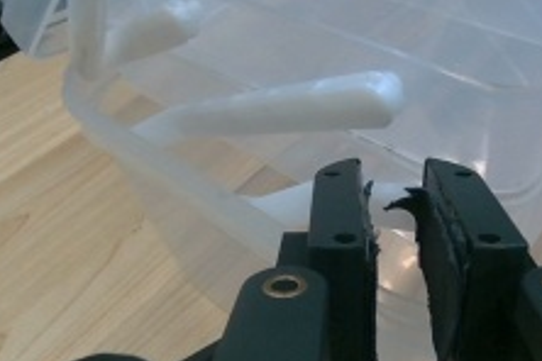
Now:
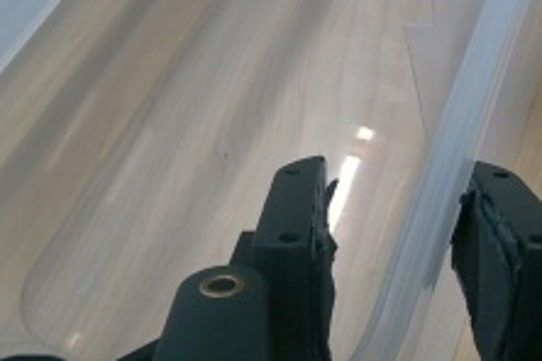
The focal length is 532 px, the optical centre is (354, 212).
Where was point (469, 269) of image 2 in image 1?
on the gripper
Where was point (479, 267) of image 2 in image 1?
on the gripper
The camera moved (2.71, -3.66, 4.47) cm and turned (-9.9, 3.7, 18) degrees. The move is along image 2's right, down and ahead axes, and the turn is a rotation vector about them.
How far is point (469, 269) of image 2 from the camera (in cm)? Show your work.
Match in image 1: it moves with the camera, so can't triangulate
Estimated depth ≈ 10.0 cm
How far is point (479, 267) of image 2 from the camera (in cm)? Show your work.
Match in image 1: it moves with the camera, so can't triangulate
Estimated depth ≈ 9.5 cm
